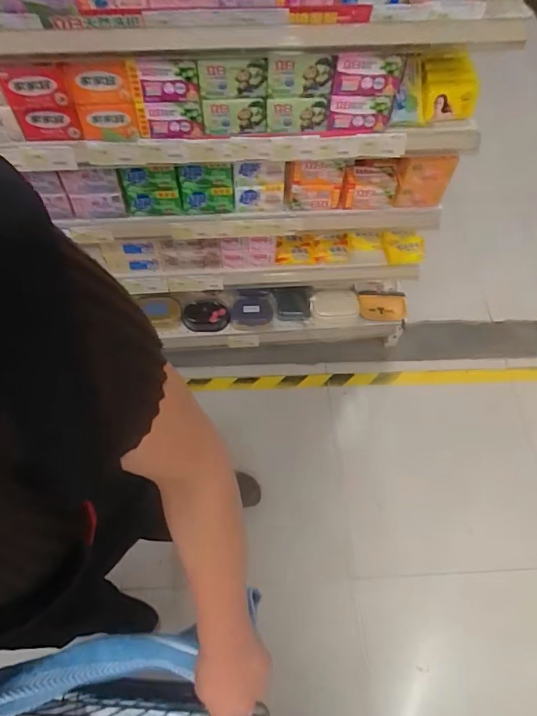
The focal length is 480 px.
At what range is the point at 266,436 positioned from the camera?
1.48 meters

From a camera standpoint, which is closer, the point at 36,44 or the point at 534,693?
the point at 36,44

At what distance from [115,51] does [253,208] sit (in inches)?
15.69

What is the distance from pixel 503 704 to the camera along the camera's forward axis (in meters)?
1.16

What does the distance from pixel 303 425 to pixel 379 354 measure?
33.8cm

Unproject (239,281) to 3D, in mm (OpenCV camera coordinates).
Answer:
(-76, -196, 1242)

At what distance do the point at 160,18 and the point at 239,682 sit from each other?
861 millimetres

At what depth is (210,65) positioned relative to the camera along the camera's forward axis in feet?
2.53

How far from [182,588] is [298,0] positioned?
1249 mm

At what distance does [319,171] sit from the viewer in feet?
3.28

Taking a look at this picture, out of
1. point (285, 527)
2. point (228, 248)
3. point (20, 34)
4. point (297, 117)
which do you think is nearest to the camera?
point (20, 34)

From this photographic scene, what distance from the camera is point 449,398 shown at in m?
1.51

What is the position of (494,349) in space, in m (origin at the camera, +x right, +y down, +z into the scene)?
(0.730, -0.027, 1.563)

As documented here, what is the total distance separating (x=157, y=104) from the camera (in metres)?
0.83

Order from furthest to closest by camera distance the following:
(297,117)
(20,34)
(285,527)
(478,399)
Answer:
1. (478,399)
2. (285,527)
3. (297,117)
4. (20,34)

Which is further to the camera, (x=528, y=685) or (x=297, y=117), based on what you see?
(x=528, y=685)

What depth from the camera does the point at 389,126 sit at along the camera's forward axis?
887 millimetres

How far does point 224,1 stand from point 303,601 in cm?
126.3

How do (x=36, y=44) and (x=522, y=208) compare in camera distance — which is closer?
(x=36, y=44)

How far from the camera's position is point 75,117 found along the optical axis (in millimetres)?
831

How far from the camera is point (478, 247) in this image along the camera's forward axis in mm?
2161

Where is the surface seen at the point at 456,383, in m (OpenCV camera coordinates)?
(0.593, 0.080, 1.523)

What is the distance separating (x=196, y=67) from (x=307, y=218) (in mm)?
394
